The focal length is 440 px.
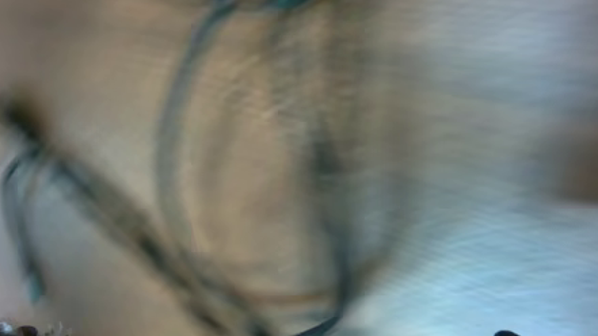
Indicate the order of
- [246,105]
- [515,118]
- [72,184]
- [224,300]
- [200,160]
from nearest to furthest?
[515,118] → [246,105] → [200,160] → [224,300] → [72,184]

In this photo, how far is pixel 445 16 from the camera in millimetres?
119

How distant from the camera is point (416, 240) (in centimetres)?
14.3

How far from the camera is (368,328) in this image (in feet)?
0.541

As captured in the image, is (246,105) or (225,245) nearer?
(246,105)

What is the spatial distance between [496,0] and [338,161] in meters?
0.064

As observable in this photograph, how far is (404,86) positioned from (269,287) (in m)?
0.104

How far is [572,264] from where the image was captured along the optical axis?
0.121 meters

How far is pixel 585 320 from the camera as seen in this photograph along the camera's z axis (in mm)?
124

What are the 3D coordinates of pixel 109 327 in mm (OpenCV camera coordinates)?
(-126, 106, 280)

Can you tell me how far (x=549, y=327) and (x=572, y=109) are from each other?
0.210 ft

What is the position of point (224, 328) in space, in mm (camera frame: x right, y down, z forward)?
(-37, 80, 212)

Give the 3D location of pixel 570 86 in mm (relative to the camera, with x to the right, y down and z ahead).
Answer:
(65, -19, 109)

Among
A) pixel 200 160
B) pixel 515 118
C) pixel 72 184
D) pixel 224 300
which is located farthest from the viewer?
pixel 72 184

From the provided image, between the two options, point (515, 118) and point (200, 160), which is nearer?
point (515, 118)

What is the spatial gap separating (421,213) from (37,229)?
0.268 meters

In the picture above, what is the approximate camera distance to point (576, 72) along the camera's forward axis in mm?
108

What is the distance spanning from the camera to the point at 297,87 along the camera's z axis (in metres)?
0.149

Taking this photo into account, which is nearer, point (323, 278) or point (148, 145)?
point (323, 278)

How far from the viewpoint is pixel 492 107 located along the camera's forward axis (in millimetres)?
120

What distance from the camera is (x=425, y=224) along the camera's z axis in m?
0.140

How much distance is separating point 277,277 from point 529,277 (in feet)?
0.307

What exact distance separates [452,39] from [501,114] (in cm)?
2.3
